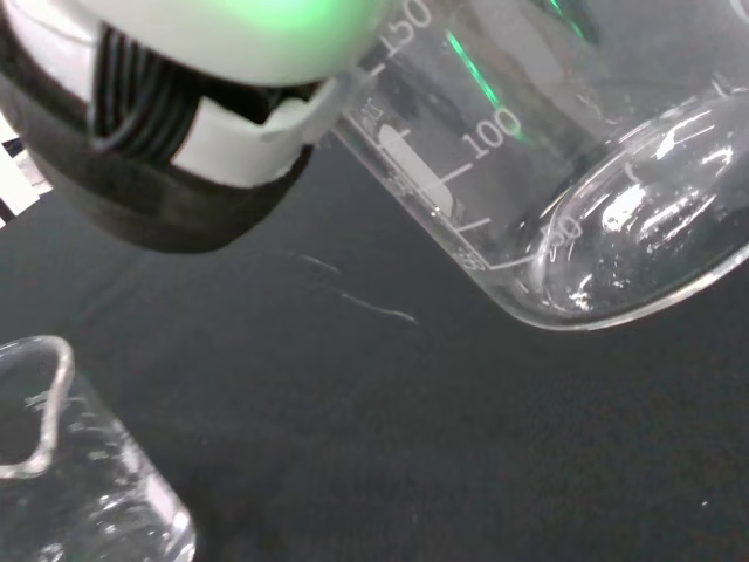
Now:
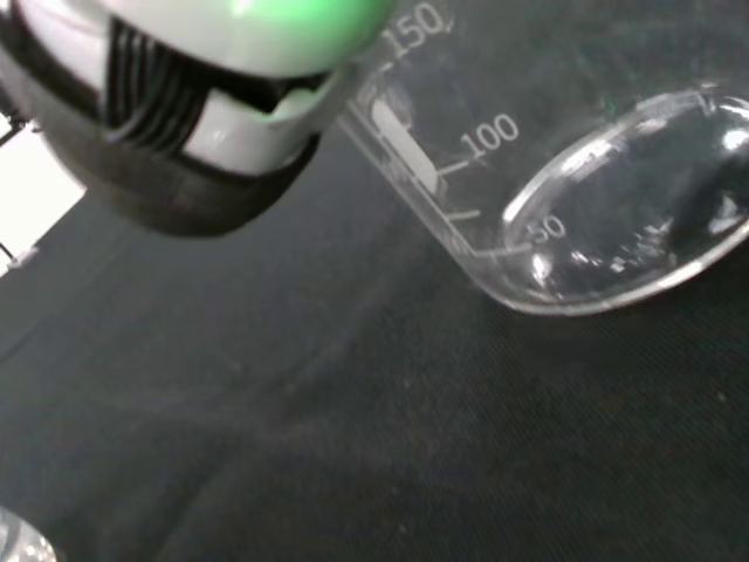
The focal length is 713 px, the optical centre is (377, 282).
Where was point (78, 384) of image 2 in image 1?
[120, 409]
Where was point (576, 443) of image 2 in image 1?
[485, 461]
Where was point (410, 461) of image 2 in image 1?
[409, 466]
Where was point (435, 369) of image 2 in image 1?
[414, 425]
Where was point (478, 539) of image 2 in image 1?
[448, 495]
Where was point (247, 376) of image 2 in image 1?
[287, 418]
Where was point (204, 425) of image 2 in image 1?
[264, 443]
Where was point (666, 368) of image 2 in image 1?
[519, 434]
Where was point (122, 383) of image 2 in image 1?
[170, 412]
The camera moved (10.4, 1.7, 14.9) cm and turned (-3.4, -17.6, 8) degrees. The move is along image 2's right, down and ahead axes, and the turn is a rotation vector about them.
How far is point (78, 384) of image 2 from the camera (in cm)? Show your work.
Match in image 1: (120, 409)
Lens distortion: small
Without the rotation = (120, 409) rotated by (3.4, 17.6, -8) degrees = (366, 377)
Parallax in x = 366 − 78 = 288 px
Pixels from centre = 366 − 377 = -11 px
Depth = (focal length × move right − pixels from centre × move ahead) ÷ parallax = (713 × 10.4 − (-11) × 14.9) ÷ 288 = (7415.2 − (-163.9)) ÷ 288 = 7579.1 ÷ 288 = 26.3 cm
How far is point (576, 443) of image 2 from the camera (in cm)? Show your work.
Match in image 1: (485, 461)
Lens distortion: small
Without the rotation = (485, 461) rotated by (3.4, 17.6, -8) degrees = (749, 398)
Parallax in x = 749 − 576 = 173 px
Pixels from centre = 749 − 377 = 372 px
Depth = (focal length × move right − pixels from centre × move ahead) ÷ parallax = (713 × 10.4 − 372 × 14.9) ÷ 173 = (7415.2 − 5542.8) ÷ 173 = 1872.4 ÷ 173 = 10.8 cm
